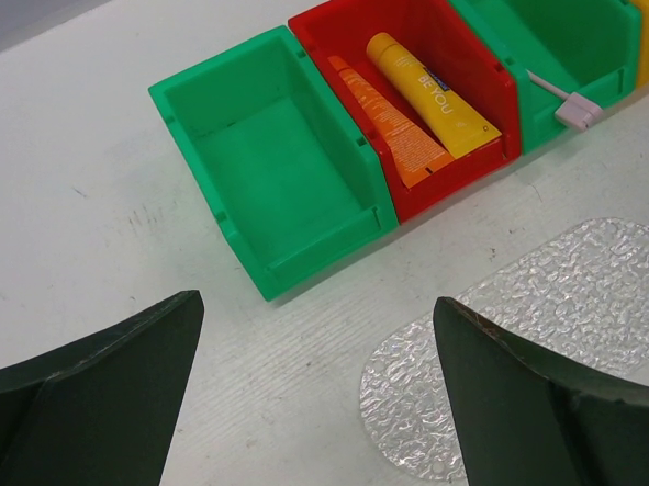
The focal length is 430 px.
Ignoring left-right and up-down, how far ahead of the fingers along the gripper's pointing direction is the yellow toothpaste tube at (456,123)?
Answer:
0.22m in the pointing direction.
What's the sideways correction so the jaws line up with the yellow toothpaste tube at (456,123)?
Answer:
Probably 0.10m to the right.
